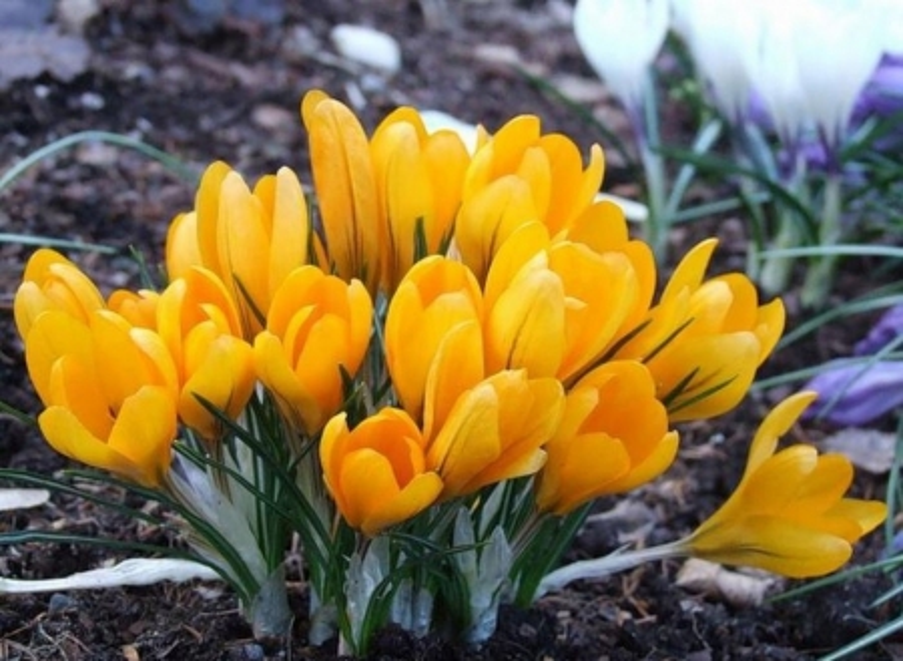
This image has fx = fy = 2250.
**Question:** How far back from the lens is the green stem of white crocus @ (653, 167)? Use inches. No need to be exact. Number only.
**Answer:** 24

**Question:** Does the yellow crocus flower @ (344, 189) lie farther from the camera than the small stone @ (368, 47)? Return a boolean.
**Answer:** false

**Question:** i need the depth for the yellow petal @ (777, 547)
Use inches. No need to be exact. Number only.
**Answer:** 16

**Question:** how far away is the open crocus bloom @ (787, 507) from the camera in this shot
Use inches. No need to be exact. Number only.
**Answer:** 16

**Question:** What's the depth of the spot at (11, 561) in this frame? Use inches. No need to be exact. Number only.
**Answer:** 17

